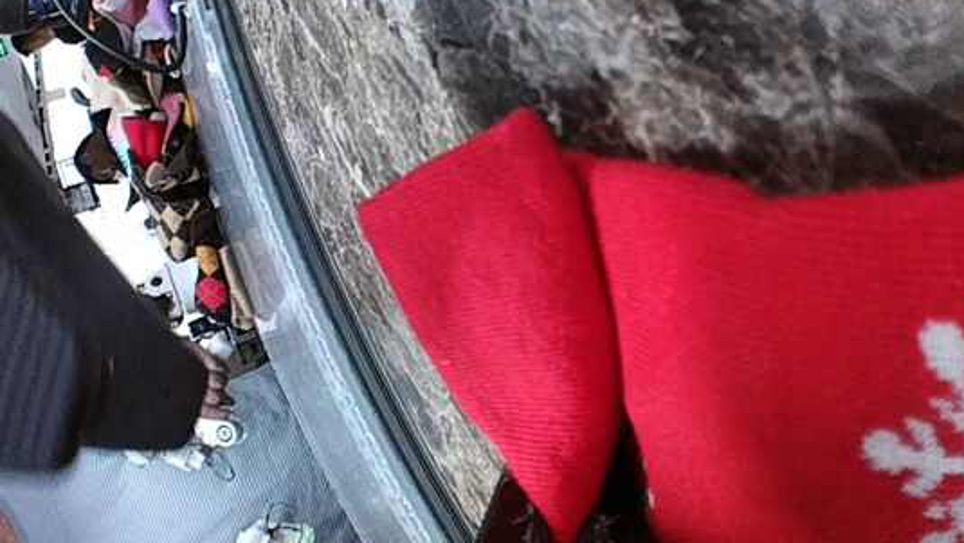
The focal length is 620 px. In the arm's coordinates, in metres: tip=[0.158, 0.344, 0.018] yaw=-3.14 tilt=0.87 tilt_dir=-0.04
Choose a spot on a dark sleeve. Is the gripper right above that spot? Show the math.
Dark sleeve: pixel (80, 363)
Where the gripper would land: (599, 470)
Error right in the image ≈ -0.007 m
Error up in the image ≈ 0.052 m
Image right, in the arm's axes = (cos(yaw), sin(yaw)) = (cos(-3.14), sin(-3.14)) = (-1.000, -0.002)
Image up, in the arm's axes = (-sin(yaw), cos(yaw)) = (0.002, -1.000)
Move = error right × image right + error up × image up = -0.007 × (-1.000, -0.002) + 0.052 × (0.002, -1.000) = (0.007, -0.052) m
Target = tip + move = (0.158, 0.344) + (0.007, -0.052) = (0.165, 0.292) m
Distance to move = √(0.007² + (-0.052)²) = 0.052 m
Lined up (within 0.02 m)? 0.052 ≥ 0.02, so no
